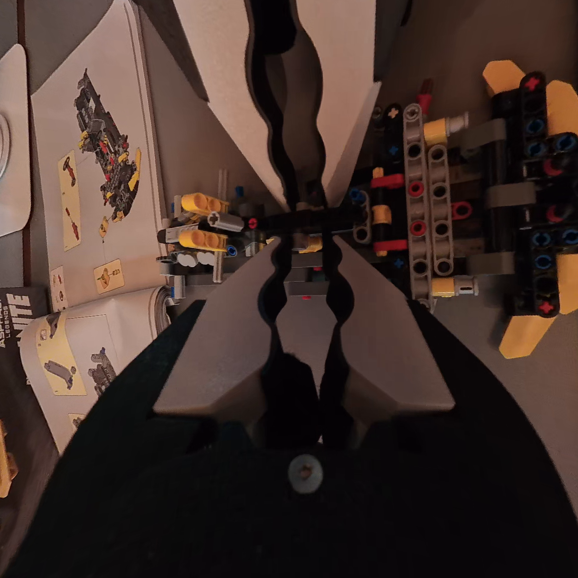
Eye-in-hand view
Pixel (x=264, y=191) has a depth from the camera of 0.183 meters.
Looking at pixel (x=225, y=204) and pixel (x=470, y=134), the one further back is pixel (x=225, y=204).
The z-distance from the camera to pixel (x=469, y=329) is 0.128 meters.
